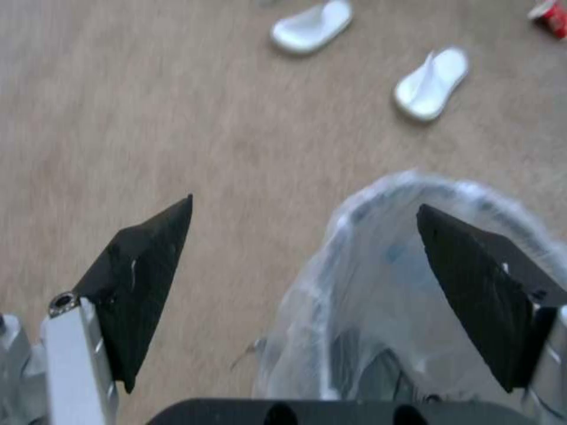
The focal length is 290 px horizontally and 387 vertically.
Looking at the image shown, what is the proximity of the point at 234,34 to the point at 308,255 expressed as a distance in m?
0.448

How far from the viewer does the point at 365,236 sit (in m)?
0.230

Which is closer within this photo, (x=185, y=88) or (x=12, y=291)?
(x=12, y=291)

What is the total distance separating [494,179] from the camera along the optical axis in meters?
0.566

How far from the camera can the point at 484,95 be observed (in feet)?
2.203

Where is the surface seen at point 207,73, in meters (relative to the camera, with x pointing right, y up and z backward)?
(-0.162, 0.226, -0.604)

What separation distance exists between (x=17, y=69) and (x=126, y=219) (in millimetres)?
363

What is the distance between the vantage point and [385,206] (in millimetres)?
221

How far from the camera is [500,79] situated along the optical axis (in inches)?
27.75

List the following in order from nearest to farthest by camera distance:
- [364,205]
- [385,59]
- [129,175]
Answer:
[364,205] < [129,175] < [385,59]

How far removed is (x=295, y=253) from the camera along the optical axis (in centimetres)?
45.9

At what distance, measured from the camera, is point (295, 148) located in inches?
21.47

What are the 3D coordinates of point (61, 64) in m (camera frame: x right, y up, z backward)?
(-0.451, 0.231, -0.573)

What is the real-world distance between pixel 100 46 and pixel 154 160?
0.907ft

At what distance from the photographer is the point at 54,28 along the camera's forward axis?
61.3 centimetres

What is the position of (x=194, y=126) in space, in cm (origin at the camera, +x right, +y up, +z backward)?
(-16.9, 12.7, -54.3)

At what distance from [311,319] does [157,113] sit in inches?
19.34

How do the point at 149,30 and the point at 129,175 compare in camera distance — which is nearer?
the point at 129,175

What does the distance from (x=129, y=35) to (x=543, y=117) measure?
0.961 meters

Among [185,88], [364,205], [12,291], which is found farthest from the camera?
[185,88]

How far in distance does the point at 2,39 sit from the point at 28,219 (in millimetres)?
363

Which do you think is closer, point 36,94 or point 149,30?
point 36,94

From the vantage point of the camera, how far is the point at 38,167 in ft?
1.559
